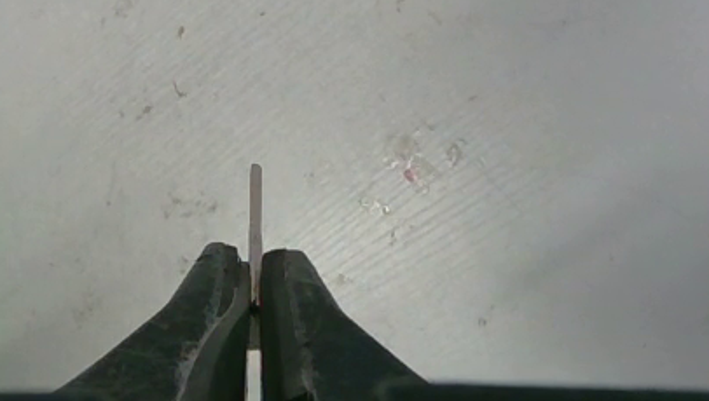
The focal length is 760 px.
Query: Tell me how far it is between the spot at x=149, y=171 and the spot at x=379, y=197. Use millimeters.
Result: 114 mm
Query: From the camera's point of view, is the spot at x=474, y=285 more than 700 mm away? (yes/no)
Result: no
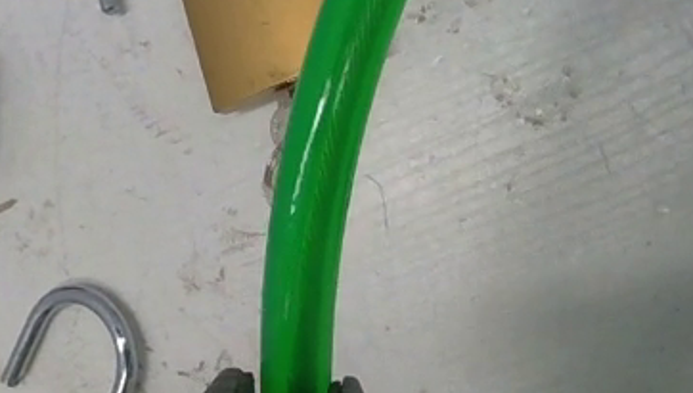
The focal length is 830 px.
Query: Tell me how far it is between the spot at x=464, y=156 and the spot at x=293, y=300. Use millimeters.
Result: 136 mm
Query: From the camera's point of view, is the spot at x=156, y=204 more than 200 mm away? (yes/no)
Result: yes
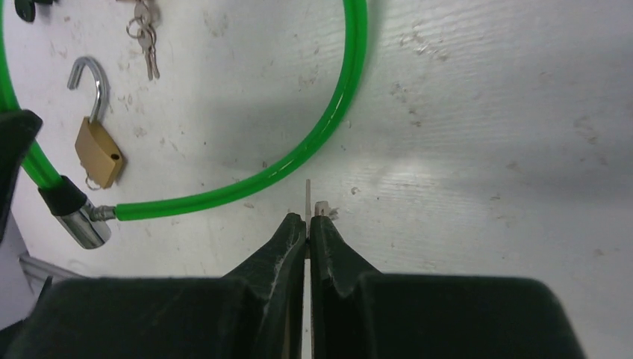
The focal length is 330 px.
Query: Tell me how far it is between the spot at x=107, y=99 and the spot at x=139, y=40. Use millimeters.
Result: 96 mm
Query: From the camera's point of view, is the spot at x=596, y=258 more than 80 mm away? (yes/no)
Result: yes
